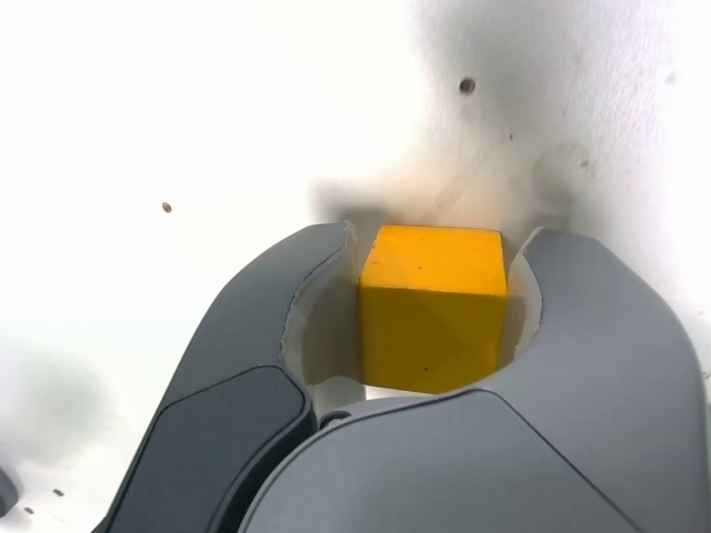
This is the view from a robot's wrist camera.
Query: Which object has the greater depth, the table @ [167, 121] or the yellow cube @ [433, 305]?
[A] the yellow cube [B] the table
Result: [B]
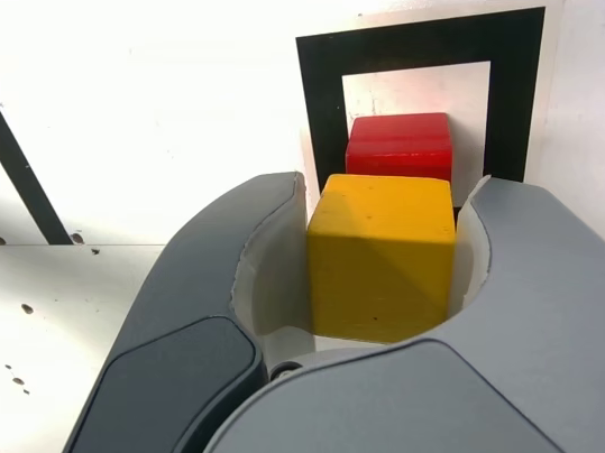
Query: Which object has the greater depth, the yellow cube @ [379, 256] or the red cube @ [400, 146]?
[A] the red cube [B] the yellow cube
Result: [A]
